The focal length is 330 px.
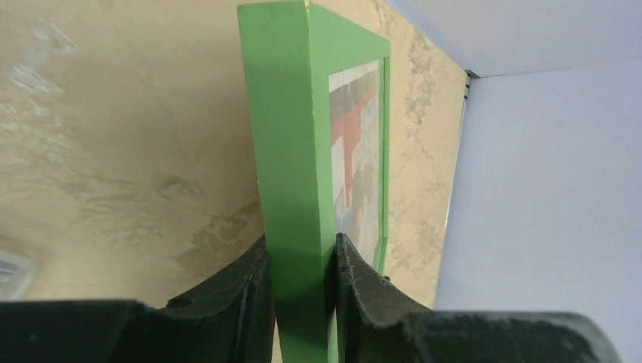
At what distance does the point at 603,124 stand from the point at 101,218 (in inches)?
33.84

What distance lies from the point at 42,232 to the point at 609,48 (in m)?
0.89

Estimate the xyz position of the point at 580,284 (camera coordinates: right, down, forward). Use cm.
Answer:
(50.8, 20.0, 64.2)

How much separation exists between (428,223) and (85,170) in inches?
24.82

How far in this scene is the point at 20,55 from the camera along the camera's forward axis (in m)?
0.25

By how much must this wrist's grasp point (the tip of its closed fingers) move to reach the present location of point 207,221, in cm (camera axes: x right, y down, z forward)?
(-12.7, 1.8, 22.3)

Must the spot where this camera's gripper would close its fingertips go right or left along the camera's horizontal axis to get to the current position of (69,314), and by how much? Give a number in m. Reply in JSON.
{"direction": "left", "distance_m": 0.018}

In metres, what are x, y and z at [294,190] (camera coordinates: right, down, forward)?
(-0.010, 0.002, 0.102)

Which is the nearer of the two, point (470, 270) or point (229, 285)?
point (229, 285)

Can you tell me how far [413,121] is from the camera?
64.3 centimetres

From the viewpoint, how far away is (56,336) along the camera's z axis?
1.24 inches

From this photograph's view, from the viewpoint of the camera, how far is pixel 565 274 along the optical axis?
0.66 metres

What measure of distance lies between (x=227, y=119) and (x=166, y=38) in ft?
0.33

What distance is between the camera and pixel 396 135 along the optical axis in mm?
606

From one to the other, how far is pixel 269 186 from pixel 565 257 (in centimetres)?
77.6

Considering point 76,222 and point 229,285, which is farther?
point 76,222

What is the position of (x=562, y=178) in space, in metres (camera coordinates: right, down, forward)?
(0.504, -0.012, 0.688)

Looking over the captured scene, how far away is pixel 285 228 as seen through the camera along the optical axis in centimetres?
10.8

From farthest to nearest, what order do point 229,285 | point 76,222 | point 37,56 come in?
point 76,222, point 37,56, point 229,285

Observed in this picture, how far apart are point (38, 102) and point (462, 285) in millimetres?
850

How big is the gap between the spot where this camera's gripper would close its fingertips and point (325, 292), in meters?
0.04

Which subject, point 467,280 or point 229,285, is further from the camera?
point 467,280

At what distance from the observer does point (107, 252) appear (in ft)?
1.00

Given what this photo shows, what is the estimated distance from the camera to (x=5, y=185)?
0.833 ft

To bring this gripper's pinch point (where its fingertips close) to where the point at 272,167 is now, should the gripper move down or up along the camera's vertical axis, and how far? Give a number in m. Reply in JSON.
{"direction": "up", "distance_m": 0.029}

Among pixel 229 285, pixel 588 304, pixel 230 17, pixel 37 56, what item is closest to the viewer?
pixel 229 285

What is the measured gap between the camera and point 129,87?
30.5cm
